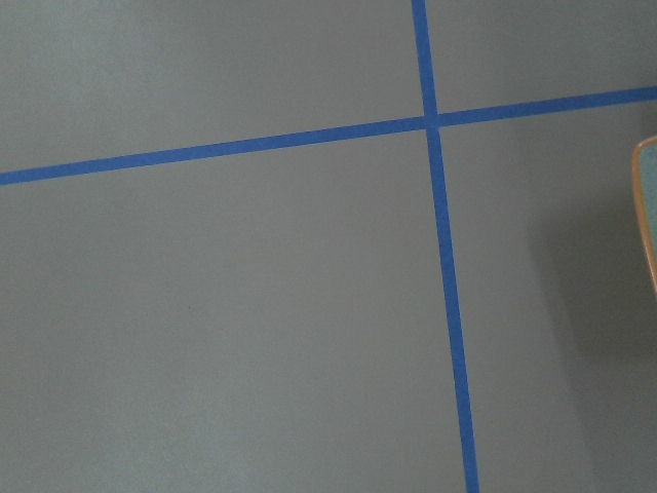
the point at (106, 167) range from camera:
39 cm
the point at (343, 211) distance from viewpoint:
37 cm
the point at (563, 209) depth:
36 cm
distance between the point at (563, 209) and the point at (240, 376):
28 cm
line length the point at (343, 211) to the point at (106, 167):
20 cm
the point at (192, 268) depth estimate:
39 cm
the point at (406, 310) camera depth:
37 cm
